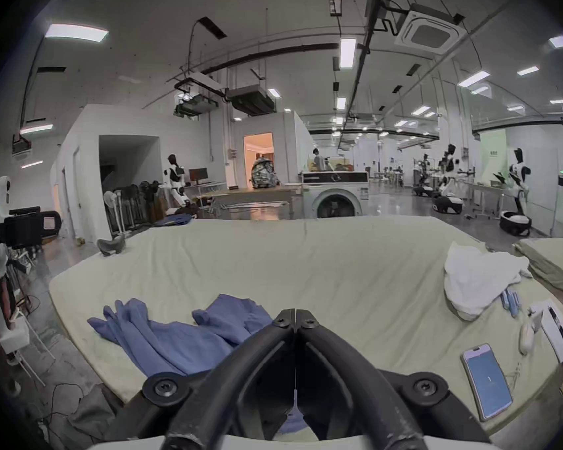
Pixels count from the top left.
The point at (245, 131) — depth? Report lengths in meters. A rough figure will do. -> The camera is 6.45m from the point at (245, 131).
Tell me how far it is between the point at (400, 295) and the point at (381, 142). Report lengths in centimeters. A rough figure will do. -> 812cm
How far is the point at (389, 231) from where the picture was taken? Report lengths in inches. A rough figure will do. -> Close to 31in.
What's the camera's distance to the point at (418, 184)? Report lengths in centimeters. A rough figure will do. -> Looks like 549cm.
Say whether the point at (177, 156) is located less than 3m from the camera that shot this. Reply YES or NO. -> NO
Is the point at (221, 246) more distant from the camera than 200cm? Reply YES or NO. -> NO
